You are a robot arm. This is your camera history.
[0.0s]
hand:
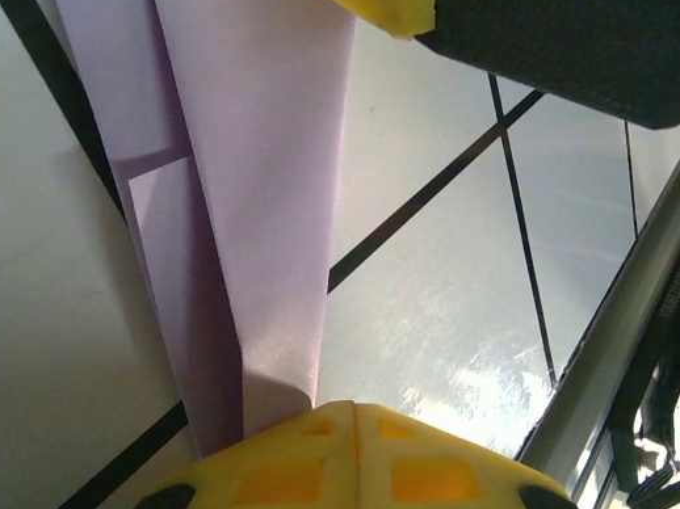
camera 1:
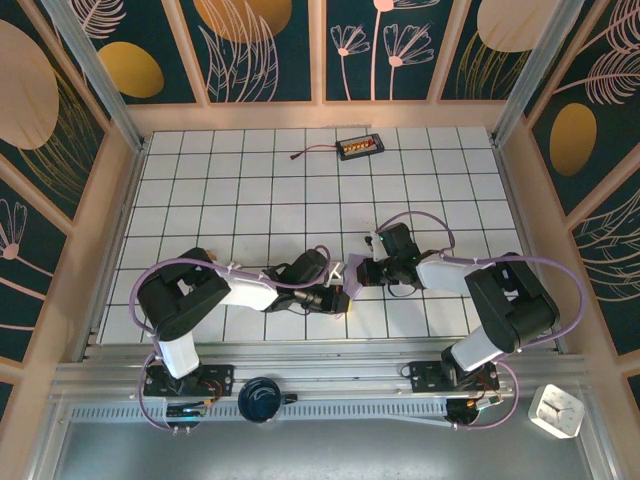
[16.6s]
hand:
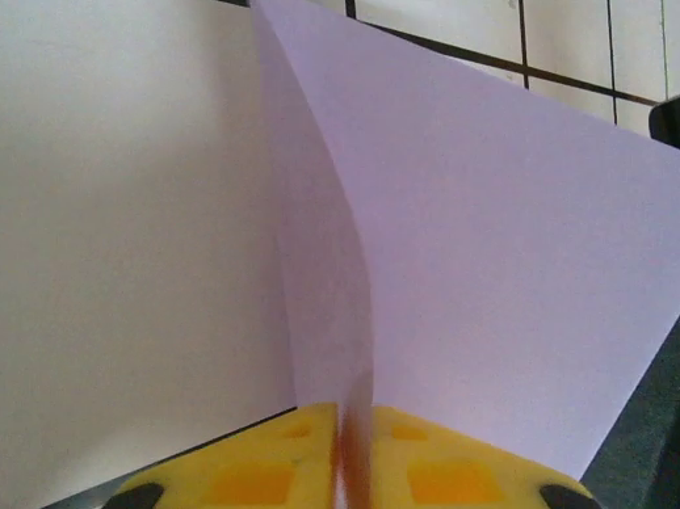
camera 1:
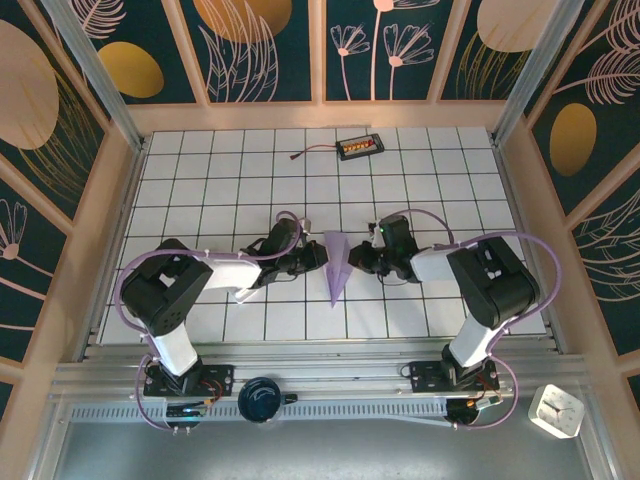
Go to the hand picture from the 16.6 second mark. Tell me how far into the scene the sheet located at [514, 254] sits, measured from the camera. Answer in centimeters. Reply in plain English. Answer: Somewhere near 12.1cm.
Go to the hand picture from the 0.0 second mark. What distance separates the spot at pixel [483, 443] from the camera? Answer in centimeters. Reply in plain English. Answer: It's 15.1cm away.
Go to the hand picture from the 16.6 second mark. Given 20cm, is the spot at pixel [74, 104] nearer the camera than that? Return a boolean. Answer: True
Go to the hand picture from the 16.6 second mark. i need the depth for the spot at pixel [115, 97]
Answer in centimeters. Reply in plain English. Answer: Depth: 9.9cm.
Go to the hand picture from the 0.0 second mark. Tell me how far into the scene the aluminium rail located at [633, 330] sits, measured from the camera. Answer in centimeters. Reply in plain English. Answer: Looks like 25.3cm.
